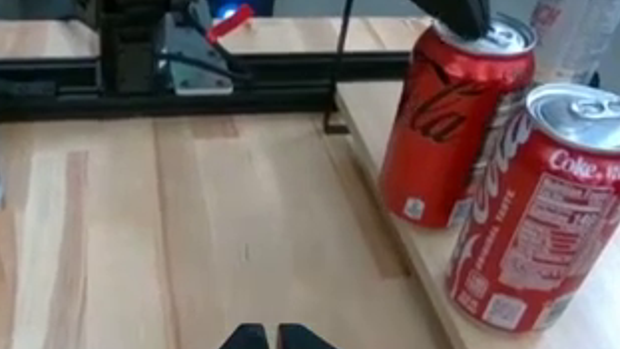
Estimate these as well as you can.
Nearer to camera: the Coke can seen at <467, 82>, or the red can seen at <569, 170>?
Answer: red can
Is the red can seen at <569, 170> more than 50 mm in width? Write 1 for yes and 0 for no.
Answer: 1
